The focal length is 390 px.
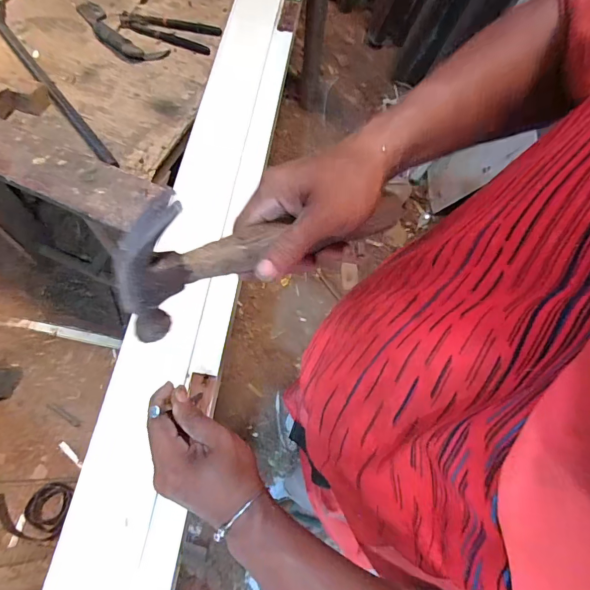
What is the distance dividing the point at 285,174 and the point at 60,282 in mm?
1199

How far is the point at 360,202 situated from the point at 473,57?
15.6 centimetres

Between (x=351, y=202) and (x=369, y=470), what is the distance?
195 mm

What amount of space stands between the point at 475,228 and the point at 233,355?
1.089 m

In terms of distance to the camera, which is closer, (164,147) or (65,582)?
(65,582)

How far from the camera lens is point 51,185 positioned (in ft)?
2.071

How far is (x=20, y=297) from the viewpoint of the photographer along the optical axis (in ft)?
3.924

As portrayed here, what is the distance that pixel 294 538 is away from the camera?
325mm

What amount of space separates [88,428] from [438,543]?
1.143 m

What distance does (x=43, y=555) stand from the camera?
95.2 centimetres

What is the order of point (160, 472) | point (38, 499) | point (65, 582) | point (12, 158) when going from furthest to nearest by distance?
point (38, 499) → point (12, 158) → point (65, 582) → point (160, 472)

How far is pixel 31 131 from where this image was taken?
0.693 metres

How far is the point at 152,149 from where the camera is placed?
723 millimetres

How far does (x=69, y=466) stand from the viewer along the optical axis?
1.103 meters

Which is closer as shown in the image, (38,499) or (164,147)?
(164,147)

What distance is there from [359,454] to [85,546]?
407 mm

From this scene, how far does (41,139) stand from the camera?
67.8cm

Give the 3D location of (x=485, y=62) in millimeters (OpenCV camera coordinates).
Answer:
(148, -181, 311)

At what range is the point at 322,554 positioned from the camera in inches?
12.66

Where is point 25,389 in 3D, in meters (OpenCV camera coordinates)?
(-0.791, 0.278, 1.128)

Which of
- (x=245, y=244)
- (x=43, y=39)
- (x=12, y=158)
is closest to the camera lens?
(x=245, y=244)

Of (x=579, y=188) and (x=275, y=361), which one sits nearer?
(x=579, y=188)

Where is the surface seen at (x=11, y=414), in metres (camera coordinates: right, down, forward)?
(-0.812, 0.342, 1.099)
